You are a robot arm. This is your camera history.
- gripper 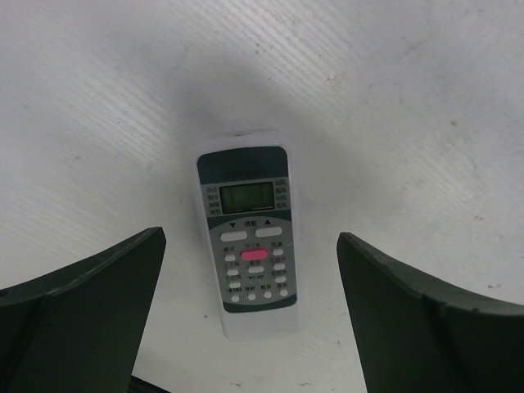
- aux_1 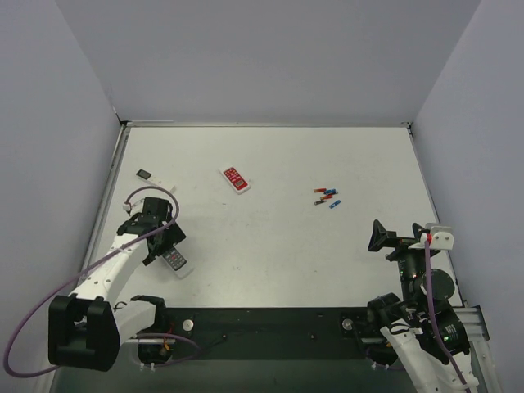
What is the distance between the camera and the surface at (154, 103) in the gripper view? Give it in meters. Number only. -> 0.162
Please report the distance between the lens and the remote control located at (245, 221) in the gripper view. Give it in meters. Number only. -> 0.171
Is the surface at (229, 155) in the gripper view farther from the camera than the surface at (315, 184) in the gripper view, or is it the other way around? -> surface at (315, 184) in the gripper view
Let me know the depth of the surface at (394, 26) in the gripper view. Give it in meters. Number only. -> 0.154
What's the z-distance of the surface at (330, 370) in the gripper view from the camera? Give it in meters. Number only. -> 0.247
